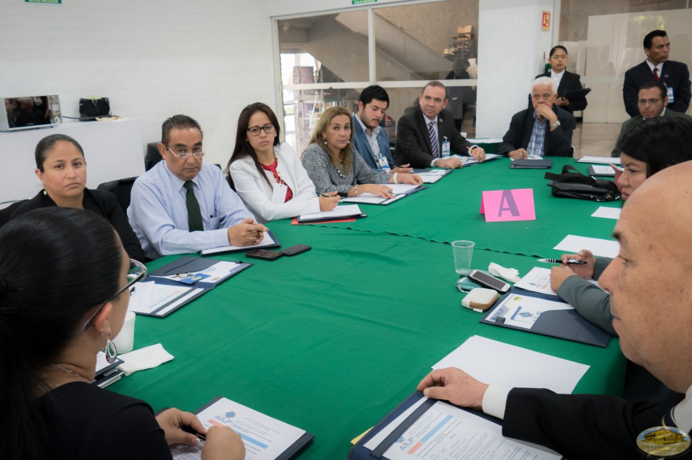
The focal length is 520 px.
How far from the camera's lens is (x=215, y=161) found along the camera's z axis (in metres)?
7.24

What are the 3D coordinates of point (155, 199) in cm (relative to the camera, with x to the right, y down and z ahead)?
(-93, -15, 256)

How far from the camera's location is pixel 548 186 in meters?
3.42

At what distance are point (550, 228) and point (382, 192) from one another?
1091mm

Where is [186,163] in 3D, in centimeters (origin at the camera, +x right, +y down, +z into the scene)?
(-80, -33, 261)

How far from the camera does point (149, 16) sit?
20.1 ft

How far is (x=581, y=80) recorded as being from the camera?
688cm

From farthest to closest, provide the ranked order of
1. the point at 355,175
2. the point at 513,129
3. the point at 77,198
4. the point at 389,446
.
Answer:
the point at 513,129 > the point at 355,175 > the point at 77,198 > the point at 389,446

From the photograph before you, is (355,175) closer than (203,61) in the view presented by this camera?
Yes

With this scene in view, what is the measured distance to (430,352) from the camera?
4.67 ft

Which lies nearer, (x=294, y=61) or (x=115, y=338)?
(x=115, y=338)

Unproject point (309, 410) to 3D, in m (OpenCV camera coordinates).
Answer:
(-0.08, 0.41, 1.19)

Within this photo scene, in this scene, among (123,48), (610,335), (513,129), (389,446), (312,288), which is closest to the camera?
(389,446)

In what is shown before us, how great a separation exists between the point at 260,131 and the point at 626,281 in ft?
8.26

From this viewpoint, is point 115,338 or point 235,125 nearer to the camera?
point 115,338

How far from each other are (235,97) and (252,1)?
4.58 ft

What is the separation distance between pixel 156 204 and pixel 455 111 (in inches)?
200

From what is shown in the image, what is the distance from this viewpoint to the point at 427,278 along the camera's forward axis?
1.95 meters

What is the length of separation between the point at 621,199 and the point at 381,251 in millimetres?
1635

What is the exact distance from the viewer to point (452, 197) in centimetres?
331

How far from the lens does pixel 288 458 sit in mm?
1029

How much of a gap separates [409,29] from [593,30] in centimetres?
235

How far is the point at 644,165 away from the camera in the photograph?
2180mm
